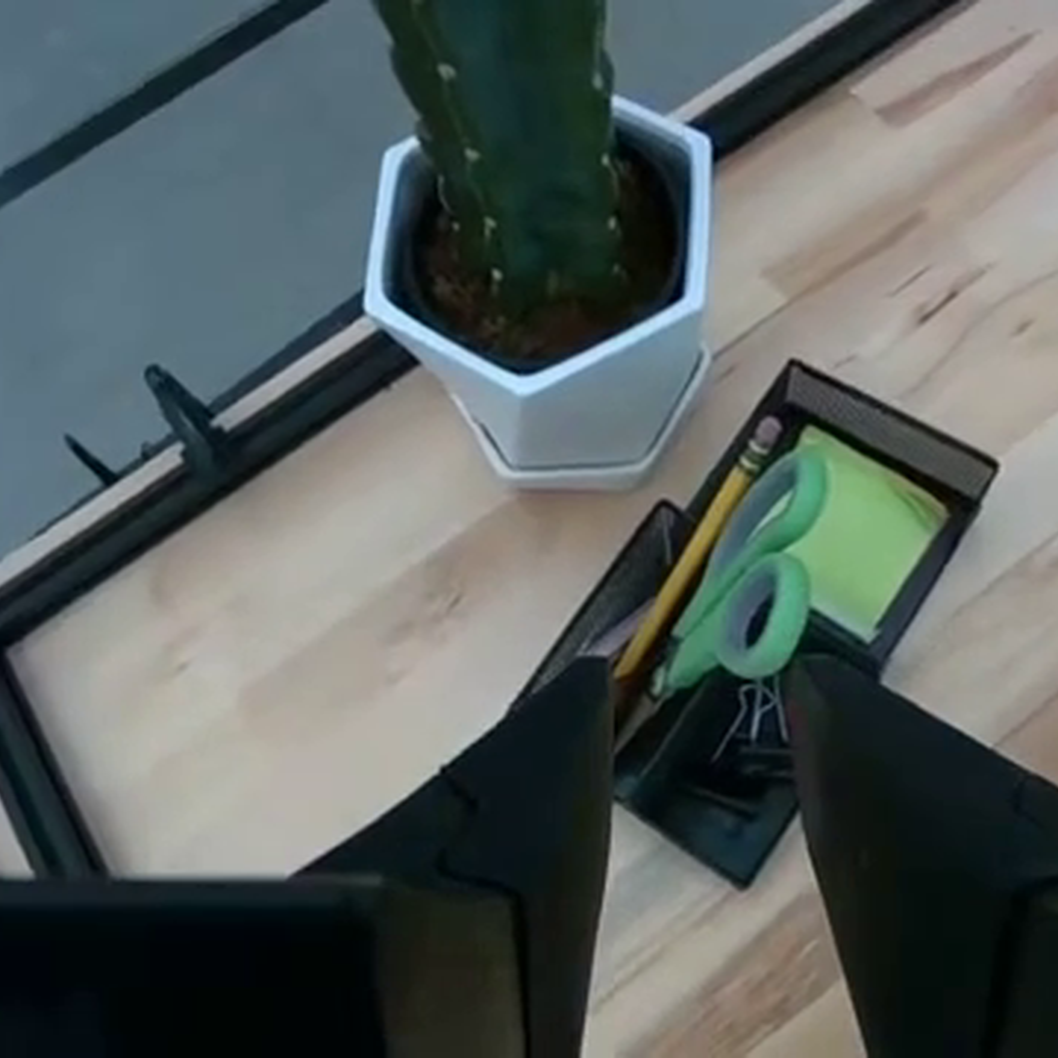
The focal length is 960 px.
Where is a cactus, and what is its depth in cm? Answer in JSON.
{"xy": [501, 60], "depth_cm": 26.7}
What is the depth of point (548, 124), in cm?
29.1
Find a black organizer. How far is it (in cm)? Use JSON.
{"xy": [727, 836], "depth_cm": 40.4}
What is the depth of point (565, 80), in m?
0.279
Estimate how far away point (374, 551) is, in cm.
47.6
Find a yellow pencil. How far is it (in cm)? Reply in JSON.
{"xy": [645, 642], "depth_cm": 36.5}
